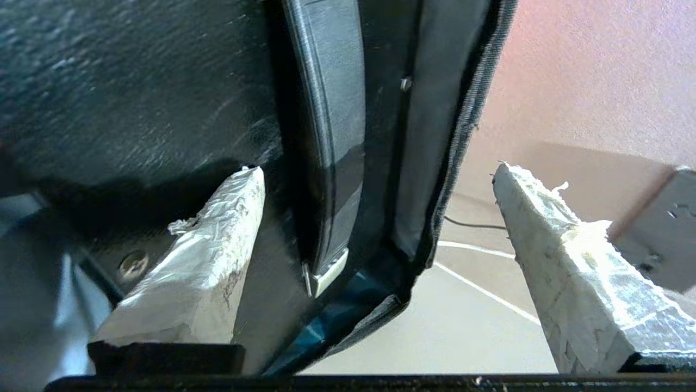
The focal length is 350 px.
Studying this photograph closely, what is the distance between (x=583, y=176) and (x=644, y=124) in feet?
0.256

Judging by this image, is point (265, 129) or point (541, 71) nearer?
point (265, 129)

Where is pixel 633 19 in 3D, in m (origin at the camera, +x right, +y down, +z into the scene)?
(0.226, -0.141, 0.277)

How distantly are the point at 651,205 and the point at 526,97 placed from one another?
16.0 cm

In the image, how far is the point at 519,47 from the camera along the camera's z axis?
34.2 centimetres

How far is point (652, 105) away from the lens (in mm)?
297

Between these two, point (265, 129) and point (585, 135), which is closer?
point (265, 129)

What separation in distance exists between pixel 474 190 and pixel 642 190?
0.185 meters

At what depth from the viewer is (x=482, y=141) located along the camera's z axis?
1.415ft

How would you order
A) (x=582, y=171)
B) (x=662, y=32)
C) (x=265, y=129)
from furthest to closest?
(x=582, y=171) > (x=662, y=32) > (x=265, y=129)

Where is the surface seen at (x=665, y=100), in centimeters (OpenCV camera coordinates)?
(26.3, -8.0, 28.9)

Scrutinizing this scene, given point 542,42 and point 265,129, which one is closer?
point 265,129

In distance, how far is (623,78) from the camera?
0.987ft

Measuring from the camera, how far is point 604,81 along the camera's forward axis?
312 mm

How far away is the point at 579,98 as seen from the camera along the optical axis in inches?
13.17

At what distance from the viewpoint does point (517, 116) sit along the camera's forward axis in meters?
0.386

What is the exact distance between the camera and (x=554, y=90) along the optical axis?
34.6 centimetres

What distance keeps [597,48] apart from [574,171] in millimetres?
128

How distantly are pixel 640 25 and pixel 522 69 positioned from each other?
9.7 centimetres

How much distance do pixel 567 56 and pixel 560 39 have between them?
0.055 ft

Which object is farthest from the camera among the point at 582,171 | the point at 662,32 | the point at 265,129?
the point at 582,171

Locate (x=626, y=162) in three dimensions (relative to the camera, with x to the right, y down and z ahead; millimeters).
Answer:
(267, -32, 335)

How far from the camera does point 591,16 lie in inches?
11.59
